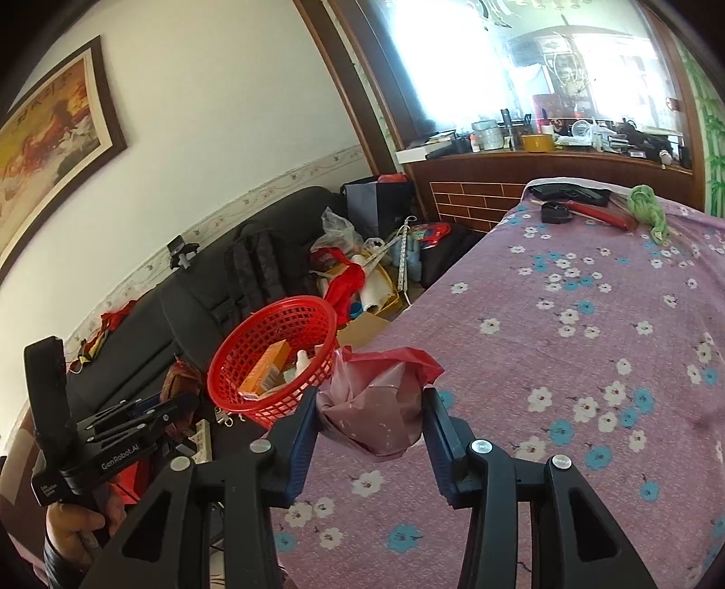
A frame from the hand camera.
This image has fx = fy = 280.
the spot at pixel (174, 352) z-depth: 962 mm
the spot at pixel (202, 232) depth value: 1160 mm
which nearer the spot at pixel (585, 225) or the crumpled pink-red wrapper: the crumpled pink-red wrapper
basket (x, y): (235, 363)
